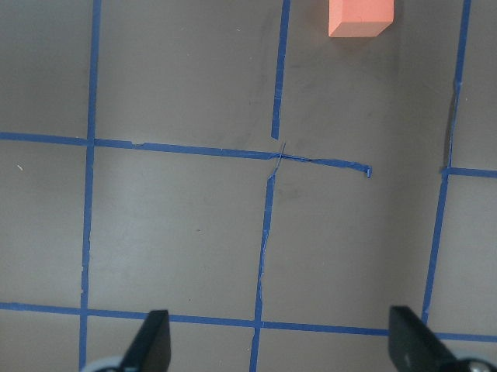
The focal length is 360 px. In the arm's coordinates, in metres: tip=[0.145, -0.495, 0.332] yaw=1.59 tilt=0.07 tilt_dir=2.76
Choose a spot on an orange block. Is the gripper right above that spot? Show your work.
Orange block: pixel (354, 18)
Spot straight below the gripper: (255, 218)
Gap right in the image ≈ 0.118 m
Gap up in the image ≈ 0.238 m
Image right, in the arm's axes = (cos(yaw), sin(yaw)) = (cos(1.59), sin(1.59)) = (-0.019, 1.000)
Image up, in the arm's axes = (-sin(yaw), cos(yaw)) = (-1.000, -0.019)
Move = gap right × image right + gap up × image up = 0.118 × (-0.019, 1.000) + 0.238 × (-1.000, -0.019) = (-0.240, 0.113) m
Goal = tip + move = (0.145, -0.495) + (-0.240, 0.113) = (-0.095, -0.382) m
Length of the move = √((-0.240)² + 0.113²) = 0.265 m
Lined up (within 0.02 m)? 0.265 ≥ 0.02, so no
